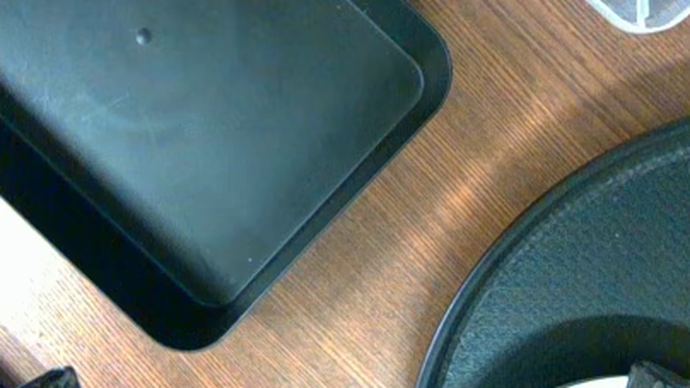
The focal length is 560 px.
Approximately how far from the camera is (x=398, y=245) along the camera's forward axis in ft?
0.930

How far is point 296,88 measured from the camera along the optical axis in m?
0.278

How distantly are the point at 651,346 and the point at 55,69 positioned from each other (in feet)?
1.101

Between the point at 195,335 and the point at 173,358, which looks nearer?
the point at 195,335

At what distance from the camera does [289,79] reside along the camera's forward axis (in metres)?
0.278

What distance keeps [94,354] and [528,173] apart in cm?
25.0

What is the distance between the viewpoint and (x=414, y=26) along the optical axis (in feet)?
0.853

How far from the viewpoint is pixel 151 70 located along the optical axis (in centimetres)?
28.5

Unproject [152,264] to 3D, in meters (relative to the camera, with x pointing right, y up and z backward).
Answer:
(-0.101, -0.037, -0.293)

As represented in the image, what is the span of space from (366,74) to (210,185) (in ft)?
0.319

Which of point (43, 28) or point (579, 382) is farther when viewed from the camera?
point (43, 28)

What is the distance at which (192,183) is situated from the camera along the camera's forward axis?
28.8 cm

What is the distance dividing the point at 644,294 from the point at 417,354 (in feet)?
0.386

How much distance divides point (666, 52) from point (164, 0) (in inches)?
9.78

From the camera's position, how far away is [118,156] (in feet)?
0.953

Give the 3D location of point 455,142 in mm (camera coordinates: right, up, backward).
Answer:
(55, 26, -276)

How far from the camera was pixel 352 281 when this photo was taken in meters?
0.287

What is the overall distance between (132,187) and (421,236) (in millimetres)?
152

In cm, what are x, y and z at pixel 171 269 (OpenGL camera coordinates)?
(-9.1, -3.9, -29.3)

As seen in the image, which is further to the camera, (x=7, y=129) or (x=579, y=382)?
(x=7, y=129)

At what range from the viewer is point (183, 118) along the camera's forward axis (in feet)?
0.936
